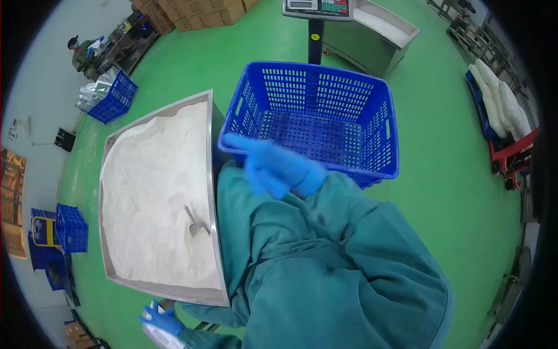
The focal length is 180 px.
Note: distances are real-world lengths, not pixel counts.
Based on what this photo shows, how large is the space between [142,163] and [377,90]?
3.808 feet

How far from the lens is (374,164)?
666 millimetres

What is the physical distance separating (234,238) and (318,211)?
0.301 meters

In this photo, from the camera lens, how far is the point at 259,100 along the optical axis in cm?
84.1

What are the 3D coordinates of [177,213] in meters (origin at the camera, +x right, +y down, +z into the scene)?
(-0.461, 0.172, 0.772)

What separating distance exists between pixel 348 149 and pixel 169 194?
94.5 cm

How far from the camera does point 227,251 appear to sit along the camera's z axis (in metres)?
0.521

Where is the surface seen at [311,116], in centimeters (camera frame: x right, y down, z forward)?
(22.5, -35.3, 95.6)

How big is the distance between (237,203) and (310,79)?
23.47 inches

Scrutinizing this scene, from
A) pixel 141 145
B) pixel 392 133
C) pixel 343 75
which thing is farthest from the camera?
pixel 141 145

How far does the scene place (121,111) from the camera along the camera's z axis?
5.001 feet

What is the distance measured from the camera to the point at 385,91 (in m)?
0.556

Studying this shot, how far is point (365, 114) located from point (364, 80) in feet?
0.739

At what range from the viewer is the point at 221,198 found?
0.538 metres

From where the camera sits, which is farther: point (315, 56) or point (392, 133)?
point (315, 56)

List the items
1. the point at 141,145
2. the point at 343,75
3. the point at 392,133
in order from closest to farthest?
1. the point at 392,133
2. the point at 343,75
3. the point at 141,145

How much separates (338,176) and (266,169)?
132 millimetres

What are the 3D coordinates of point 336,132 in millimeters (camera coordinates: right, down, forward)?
(355, -255, 923)

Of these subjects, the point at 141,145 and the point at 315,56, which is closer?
the point at 315,56

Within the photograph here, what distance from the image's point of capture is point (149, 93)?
5.323 feet

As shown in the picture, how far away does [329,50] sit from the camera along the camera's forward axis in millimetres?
1258

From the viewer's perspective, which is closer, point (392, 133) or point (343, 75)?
point (392, 133)

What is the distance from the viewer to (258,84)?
0.747 metres
